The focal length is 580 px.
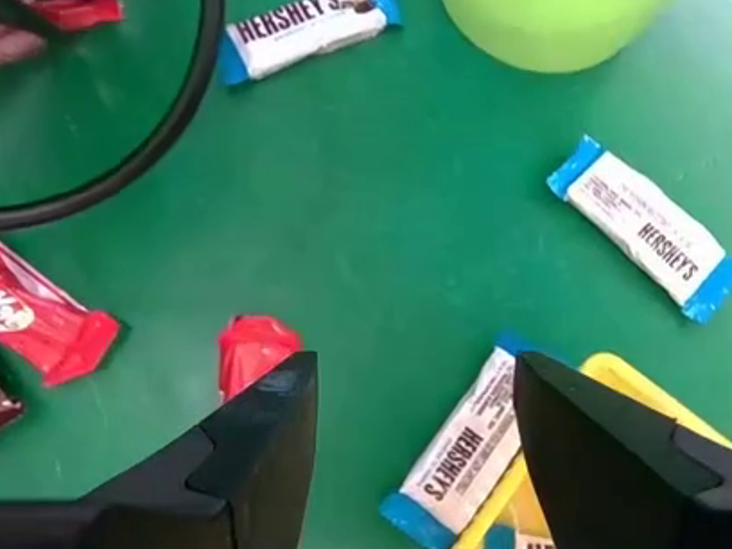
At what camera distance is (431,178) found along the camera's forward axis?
0.273 metres

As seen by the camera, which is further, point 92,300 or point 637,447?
point 92,300

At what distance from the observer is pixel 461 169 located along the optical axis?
0.275m

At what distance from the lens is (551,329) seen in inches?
10.11

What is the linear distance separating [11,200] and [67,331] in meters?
0.073

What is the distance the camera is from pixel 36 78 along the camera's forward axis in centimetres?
27.6

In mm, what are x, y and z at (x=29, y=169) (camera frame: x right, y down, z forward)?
(-152, -47, 264)

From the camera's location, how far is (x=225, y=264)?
257 mm

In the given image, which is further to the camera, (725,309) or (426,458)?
(725,309)

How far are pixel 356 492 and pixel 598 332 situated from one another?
12.7 cm

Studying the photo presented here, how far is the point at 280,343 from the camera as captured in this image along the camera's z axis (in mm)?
240

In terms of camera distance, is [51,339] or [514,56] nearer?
[51,339]

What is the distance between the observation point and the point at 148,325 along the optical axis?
24.9cm

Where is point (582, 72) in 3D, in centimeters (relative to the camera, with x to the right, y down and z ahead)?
(10.9, -10.1, 29.2)

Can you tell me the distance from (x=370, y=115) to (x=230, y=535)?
0.806ft

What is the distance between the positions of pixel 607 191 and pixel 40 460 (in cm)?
26.6

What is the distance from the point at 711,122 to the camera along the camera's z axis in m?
0.288

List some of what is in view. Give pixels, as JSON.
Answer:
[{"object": "yellow tray", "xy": [634, 383]}]
